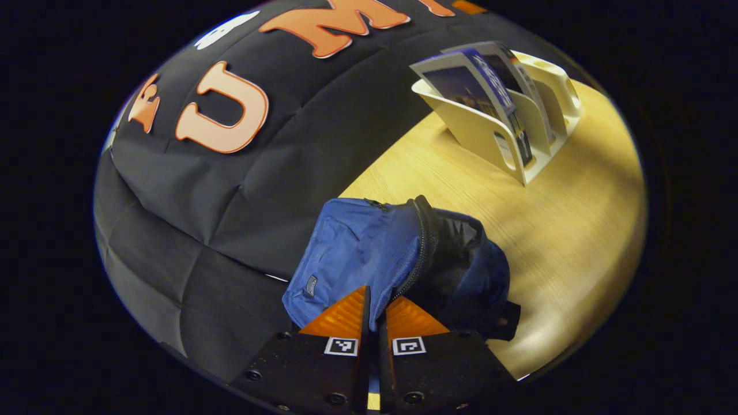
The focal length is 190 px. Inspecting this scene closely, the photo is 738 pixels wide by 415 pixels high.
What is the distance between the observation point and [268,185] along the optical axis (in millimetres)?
575

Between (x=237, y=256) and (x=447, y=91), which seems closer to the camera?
(x=447, y=91)

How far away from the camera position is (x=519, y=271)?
175mm

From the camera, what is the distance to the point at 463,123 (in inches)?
10.06

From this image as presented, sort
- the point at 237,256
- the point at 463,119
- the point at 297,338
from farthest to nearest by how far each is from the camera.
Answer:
the point at 237,256 → the point at 463,119 → the point at 297,338

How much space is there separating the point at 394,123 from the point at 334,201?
38.0 centimetres

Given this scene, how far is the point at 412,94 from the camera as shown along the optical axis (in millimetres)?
473

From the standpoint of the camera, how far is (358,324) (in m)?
0.085

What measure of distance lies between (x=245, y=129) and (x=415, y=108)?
552mm

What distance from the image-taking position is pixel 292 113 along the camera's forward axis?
42.6 centimetres

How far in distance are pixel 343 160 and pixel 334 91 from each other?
270mm

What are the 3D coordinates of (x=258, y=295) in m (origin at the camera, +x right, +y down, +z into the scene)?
(-0.401, 0.344, 0.528)

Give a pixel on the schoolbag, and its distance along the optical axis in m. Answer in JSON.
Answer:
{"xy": [357, 253], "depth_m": 0.305}

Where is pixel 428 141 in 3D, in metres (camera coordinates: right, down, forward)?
(0.177, -0.239, 0.486)

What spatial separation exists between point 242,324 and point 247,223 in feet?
1.400

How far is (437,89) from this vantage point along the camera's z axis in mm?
252

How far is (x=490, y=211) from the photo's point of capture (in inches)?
10.22

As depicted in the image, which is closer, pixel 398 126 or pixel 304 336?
pixel 304 336
